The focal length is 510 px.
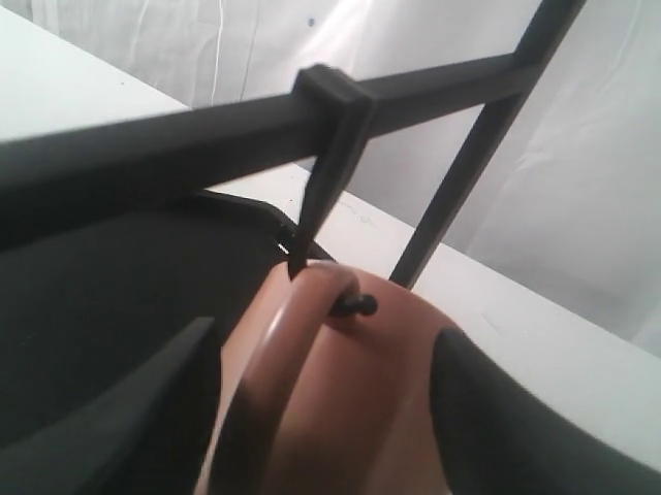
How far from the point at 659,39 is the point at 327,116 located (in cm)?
55.5

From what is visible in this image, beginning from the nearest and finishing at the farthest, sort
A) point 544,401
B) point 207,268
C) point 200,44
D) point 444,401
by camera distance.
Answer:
point 444,401 → point 207,268 → point 544,401 → point 200,44

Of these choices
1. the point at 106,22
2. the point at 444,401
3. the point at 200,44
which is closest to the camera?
the point at 444,401

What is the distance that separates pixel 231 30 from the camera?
74.9 centimetres

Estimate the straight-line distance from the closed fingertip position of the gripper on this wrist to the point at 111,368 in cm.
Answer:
12.6

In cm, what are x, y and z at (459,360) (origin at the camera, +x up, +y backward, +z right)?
(-2.6, -10.0, 2.5)

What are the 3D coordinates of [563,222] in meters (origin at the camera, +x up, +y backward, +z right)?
(0.005, -0.651, 0.298)

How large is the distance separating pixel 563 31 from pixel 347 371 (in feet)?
0.431

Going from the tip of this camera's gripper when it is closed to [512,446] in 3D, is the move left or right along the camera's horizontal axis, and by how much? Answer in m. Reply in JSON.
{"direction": "right", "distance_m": 0.027}

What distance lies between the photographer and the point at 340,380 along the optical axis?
0.120m

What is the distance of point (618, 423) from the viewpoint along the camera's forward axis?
0.497 metres

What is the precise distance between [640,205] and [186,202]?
0.543 meters

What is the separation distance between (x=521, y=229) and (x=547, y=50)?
54.5 cm

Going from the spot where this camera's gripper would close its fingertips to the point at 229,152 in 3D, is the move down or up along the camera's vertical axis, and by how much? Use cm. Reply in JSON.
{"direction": "up", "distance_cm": 4.4}

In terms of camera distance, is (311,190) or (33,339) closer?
(311,190)

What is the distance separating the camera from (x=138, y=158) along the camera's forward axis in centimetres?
7.4

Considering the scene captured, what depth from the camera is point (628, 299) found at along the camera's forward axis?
2.193 ft

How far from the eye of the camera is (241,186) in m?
0.610

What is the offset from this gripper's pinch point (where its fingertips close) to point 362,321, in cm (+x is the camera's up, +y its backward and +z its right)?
(0.8, -0.8, 0.9)

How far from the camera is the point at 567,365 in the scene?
537 millimetres

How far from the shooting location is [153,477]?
76 mm

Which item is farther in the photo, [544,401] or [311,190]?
[544,401]

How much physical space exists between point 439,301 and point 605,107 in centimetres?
28.1

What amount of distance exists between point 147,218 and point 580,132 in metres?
0.506

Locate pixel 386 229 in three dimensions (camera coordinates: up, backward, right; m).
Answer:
(-0.004, -0.625, 0.071)

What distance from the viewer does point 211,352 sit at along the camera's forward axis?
105mm
